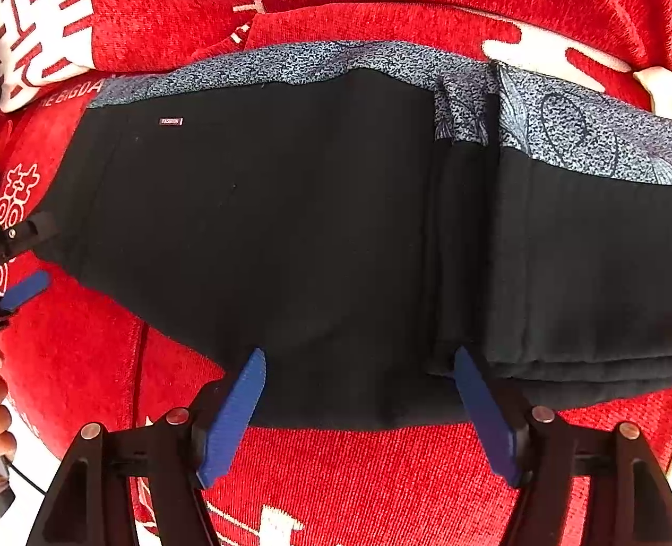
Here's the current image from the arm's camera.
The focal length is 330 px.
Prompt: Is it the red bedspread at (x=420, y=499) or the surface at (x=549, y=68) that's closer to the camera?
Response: The red bedspread at (x=420, y=499).

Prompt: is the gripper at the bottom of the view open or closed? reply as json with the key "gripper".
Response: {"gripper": "open"}

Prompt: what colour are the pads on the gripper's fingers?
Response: dark blue

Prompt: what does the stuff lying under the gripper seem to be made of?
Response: soft fabric

